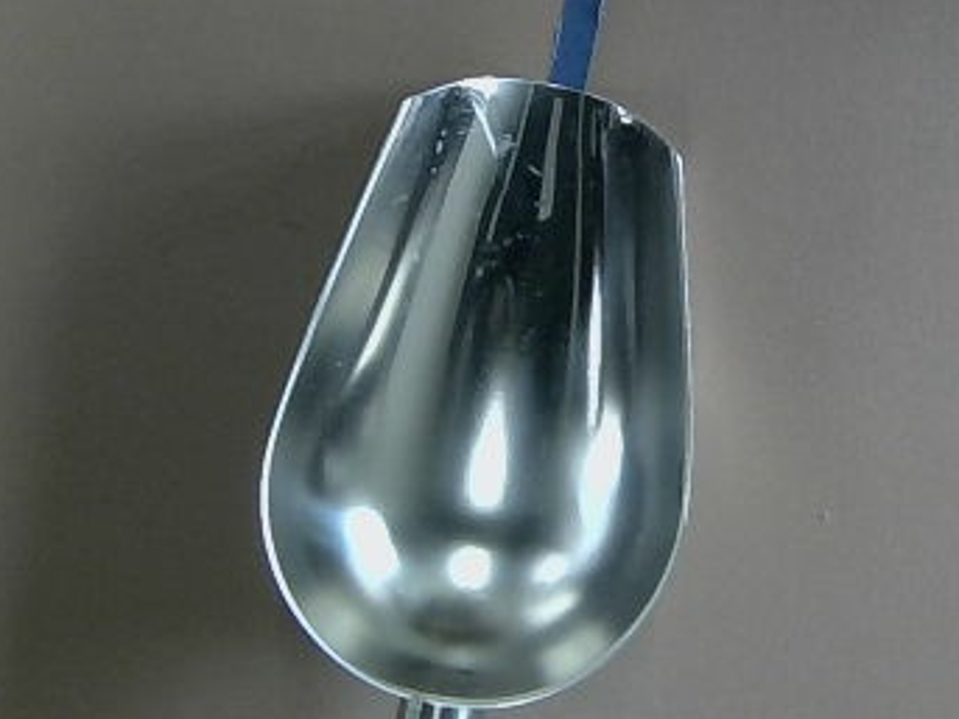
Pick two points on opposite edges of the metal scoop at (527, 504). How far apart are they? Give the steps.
Physical span: about 9.8 cm
Edge pixels: (279, 421), (671, 552)
Span in the image = sqrt((671 - 279)^2 + (552 - 421)^2) = 413 px
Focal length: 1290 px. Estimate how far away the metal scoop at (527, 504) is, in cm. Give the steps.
Depth = focal length * physical span / span in the image = 1290 * 9.8 / 413 = 30.6 cm
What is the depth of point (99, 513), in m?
0.334
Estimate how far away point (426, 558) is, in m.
0.302
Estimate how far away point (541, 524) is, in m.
0.306
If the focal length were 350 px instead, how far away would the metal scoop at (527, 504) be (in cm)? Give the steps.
Depth = focal length * physical span / span in the image = 350 * 9.8 / 413 = 8.3 cm
